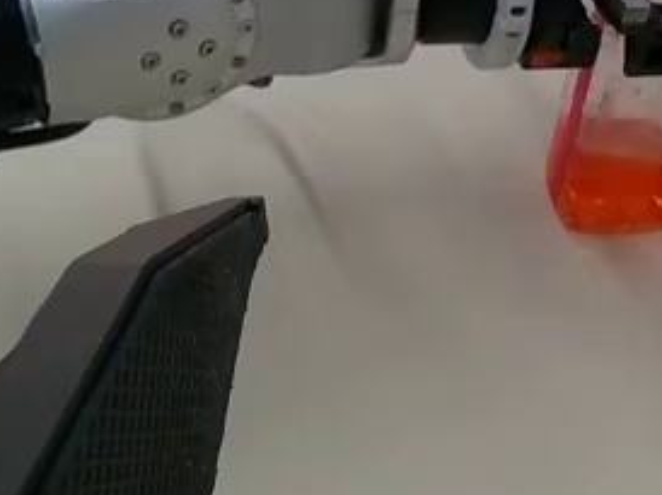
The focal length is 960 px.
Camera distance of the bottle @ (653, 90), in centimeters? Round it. Roughly 34 centimeters
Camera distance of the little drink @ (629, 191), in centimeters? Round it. Roughly 38 centimeters
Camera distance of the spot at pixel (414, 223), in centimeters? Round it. Roughly 40 centimeters
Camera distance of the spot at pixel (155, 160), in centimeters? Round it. Roughly 41 centimeters
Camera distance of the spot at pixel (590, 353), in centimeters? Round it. Roughly 35 centimeters
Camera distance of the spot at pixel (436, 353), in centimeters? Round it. Roughly 35 centimeters
